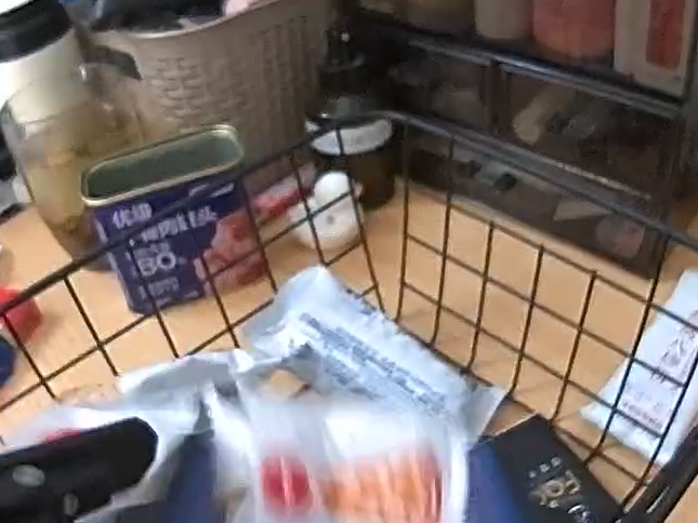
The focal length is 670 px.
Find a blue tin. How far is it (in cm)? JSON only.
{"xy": [132, 190], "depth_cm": 34.2}
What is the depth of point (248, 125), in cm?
43.8
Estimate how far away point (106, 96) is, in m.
0.41
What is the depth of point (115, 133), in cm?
40.8
